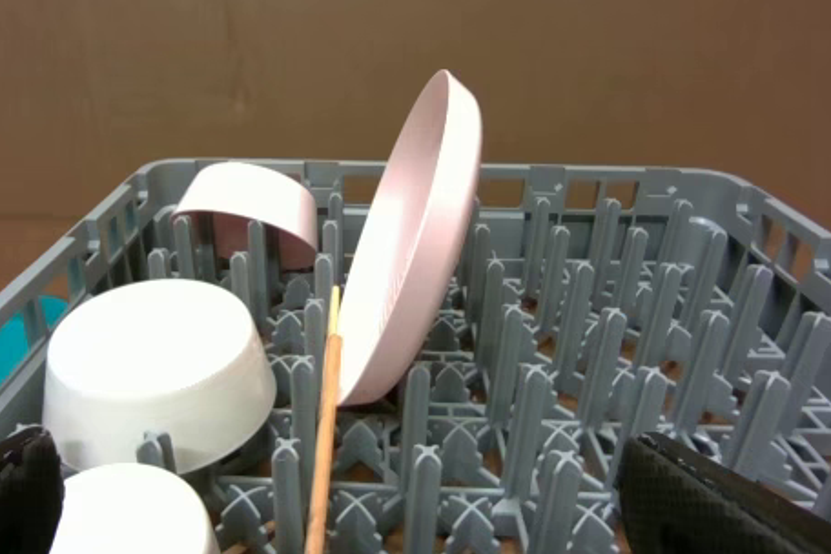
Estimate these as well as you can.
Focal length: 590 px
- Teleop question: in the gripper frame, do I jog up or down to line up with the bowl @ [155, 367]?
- To aim directly at the bowl @ [155, 367], the end effector must shift, in its own frame, down.
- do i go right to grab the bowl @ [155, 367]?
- nope
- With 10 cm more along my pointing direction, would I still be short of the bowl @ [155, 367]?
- yep
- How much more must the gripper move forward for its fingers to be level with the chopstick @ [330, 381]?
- 16.9 cm in the pointing direction.
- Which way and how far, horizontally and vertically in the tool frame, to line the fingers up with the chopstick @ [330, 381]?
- Move the gripper 0.5 cm to the left and 11.1 cm down.
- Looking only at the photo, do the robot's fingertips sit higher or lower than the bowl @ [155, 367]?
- The robot's fingertips are lower in the photo.
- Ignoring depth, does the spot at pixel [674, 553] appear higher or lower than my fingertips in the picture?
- The spot at pixel [674, 553] is lower in the picture.
